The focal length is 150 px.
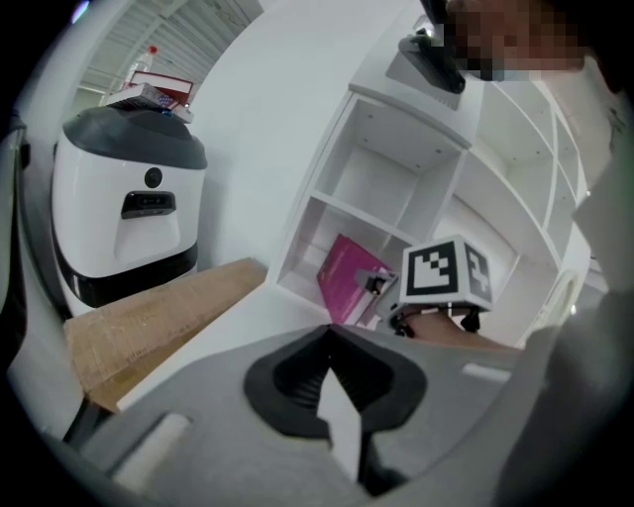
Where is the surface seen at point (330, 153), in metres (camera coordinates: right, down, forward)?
(0.018, -0.206, 0.277)

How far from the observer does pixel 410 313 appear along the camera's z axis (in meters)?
0.153

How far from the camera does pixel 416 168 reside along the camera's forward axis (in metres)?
0.407

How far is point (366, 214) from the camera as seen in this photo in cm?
29.2

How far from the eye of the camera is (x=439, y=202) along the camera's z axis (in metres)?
0.265

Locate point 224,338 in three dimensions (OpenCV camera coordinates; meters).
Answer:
(-0.159, 0.139, 0.200)

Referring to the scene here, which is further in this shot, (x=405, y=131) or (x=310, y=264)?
(x=310, y=264)

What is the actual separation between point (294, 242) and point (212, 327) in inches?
9.72

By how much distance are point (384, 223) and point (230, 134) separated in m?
0.783

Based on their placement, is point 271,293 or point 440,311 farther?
point 271,293

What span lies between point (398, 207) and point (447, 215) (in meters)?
0.200

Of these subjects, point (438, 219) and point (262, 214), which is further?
point (262, 214)

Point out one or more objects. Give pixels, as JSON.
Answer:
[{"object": "brown board", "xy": [150, 322]}, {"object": "white rounded machine", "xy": [124, 213]}]

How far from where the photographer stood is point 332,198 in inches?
11.64

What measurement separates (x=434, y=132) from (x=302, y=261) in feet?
1.773

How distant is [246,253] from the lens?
64.8 centimetres

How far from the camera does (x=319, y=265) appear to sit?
1.887 feet

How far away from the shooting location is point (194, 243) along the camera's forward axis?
48.5 centimetres
